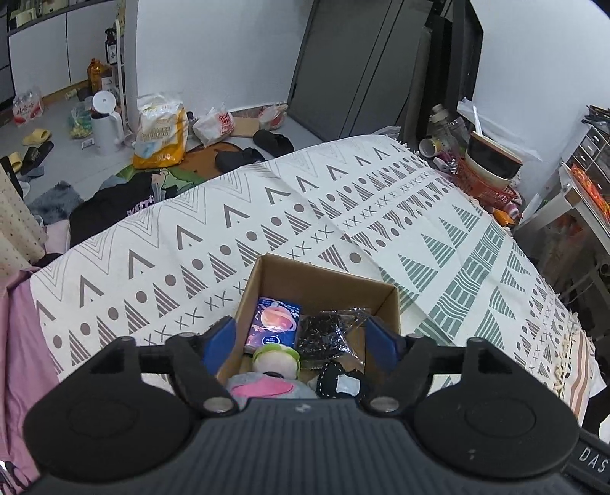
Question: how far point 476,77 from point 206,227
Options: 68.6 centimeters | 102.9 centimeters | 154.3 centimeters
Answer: 102.9 centimeters

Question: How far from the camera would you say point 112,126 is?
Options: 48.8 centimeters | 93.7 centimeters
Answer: 93.7 centimeters

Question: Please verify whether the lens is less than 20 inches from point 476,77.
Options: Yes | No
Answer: No

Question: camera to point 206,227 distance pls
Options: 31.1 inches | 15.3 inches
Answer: 15.3 inches

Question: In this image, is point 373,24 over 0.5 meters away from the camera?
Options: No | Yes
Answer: Yes

